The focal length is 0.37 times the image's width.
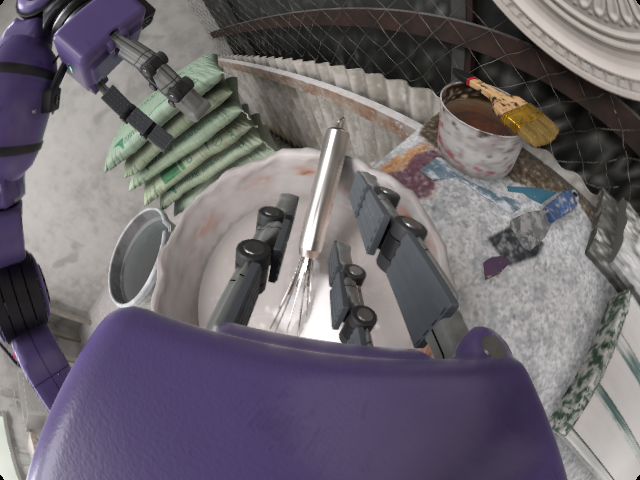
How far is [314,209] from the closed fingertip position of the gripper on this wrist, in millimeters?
50

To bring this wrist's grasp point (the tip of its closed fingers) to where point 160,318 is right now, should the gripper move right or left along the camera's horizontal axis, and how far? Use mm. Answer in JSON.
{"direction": "left", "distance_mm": 23}

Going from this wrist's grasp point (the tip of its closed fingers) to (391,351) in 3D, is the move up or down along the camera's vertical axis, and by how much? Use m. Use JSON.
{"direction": "down", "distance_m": 0.030}

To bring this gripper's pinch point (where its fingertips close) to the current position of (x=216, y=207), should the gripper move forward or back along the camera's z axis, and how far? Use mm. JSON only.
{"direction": "forward", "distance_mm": 112}

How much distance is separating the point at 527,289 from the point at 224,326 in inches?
12.59

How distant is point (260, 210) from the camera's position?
12.5cm

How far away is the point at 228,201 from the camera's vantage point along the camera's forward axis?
0.262 meters

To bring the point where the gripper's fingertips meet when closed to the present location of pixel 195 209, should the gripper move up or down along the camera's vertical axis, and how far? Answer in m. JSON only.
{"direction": "up", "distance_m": 0.028}

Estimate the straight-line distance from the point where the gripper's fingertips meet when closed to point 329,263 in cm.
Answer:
3.8

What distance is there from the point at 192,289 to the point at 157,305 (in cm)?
5.1

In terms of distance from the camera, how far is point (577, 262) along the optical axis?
189 mm

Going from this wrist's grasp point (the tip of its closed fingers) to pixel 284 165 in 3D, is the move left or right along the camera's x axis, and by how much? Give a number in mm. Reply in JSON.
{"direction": "left", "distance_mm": 36}

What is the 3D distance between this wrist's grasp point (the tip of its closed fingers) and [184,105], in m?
0.161

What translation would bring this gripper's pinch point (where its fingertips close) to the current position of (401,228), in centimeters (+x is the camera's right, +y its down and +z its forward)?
(3.1, 0.3, -6.2)

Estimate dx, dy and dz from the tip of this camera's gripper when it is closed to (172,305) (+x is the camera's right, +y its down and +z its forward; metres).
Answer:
(-0.158, 0.078, 0.071)

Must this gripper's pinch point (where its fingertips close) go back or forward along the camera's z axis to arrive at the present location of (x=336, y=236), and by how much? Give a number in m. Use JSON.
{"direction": "forward", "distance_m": 0.089}

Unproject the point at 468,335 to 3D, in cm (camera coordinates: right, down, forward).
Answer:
(3.3, 2.2, 4.4)

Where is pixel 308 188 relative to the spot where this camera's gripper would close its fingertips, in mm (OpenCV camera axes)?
(-11, -49, 108)

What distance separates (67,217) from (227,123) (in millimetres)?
1787

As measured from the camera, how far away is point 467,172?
287mm
